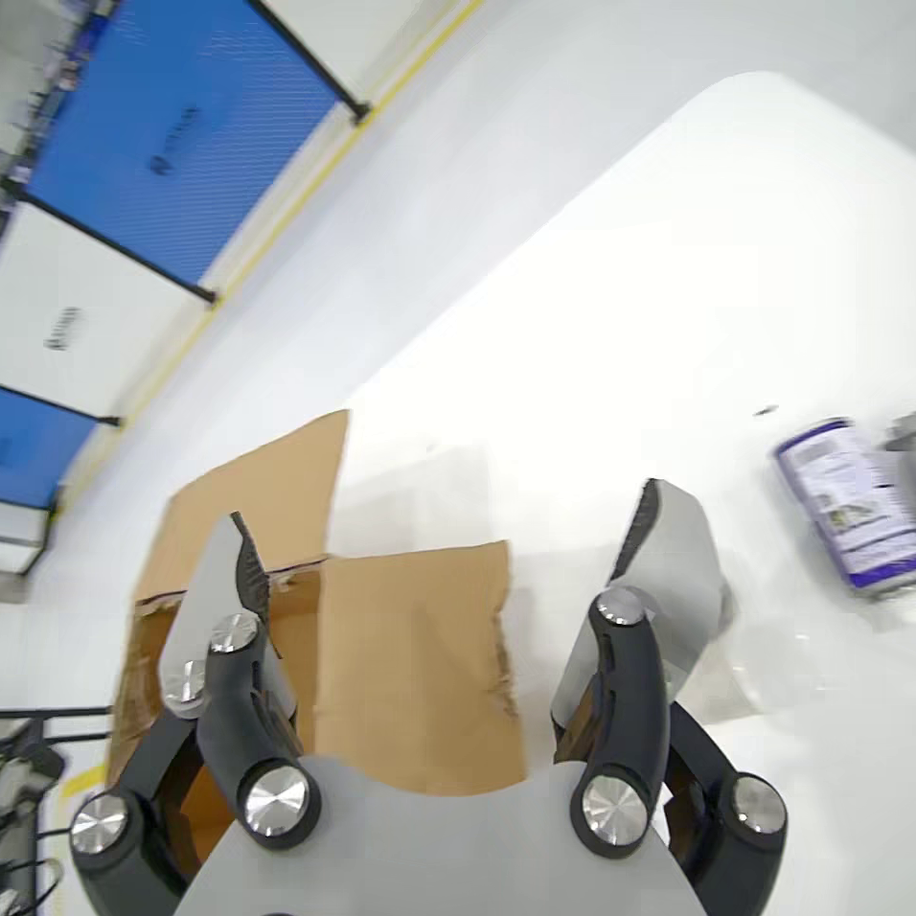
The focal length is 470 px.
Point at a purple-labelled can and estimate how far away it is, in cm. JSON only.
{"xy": [855, 508], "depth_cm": 22.8}
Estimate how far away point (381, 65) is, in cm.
216.5
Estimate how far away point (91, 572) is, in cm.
312.1
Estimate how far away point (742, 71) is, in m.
1.11
